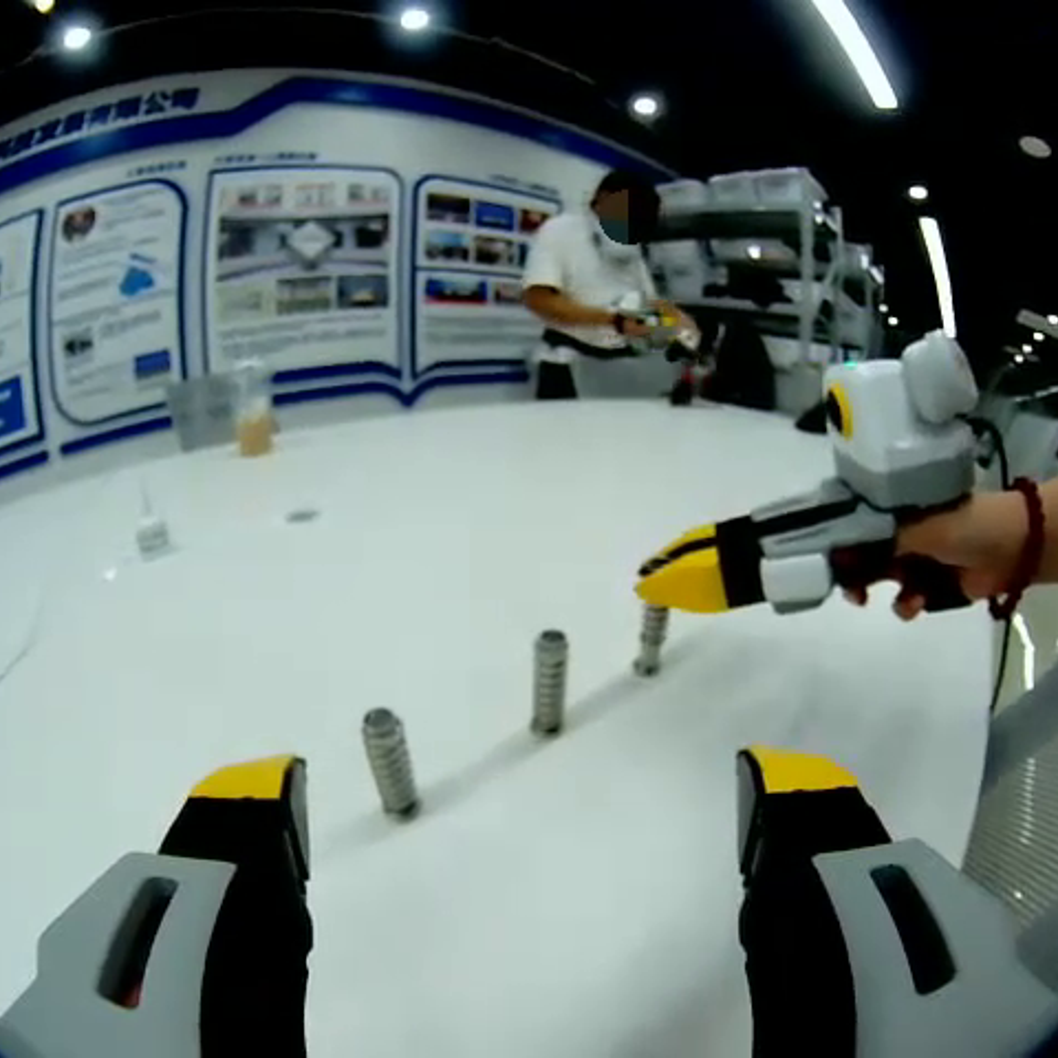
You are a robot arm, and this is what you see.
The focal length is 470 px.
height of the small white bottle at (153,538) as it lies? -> ~4.1 cm.
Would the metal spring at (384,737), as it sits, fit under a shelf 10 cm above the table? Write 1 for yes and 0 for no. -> 1
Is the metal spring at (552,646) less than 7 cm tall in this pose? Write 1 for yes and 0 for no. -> 1
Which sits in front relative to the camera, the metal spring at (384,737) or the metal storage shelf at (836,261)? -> The metal spring.
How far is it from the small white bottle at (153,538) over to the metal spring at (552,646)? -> ~40.5 cm.
